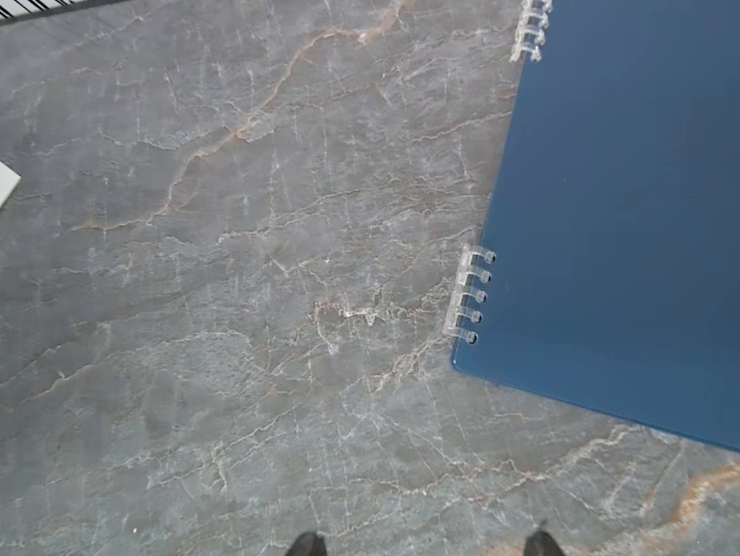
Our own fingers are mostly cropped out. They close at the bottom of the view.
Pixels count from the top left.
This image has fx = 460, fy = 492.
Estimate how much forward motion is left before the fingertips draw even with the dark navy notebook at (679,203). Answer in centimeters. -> 14.6 cm
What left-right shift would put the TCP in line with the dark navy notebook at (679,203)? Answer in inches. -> 4.5 in to the right
